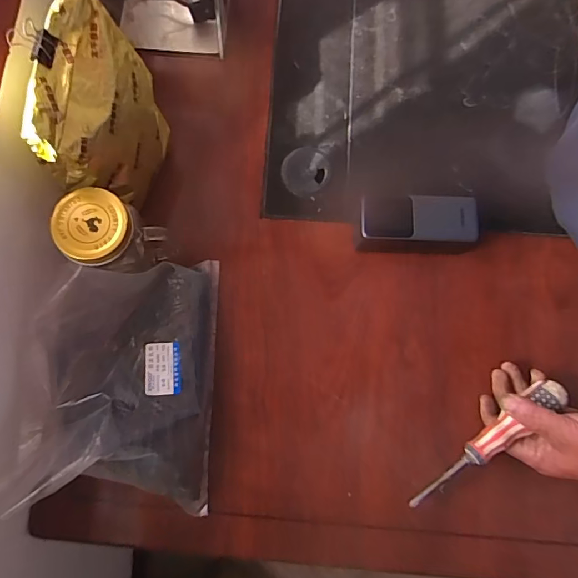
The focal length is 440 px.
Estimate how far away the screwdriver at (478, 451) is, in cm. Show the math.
Edges: (408, 504), (568, 396)
Real size across the view ≈ 19.5 cm
Size in the image = sqrt((568 - 408)^2 + (504 - 396)^2) = 193 px
Depth = focal length * real size / size in the image = 440 * 19.5 / 193 = 44.5 cm
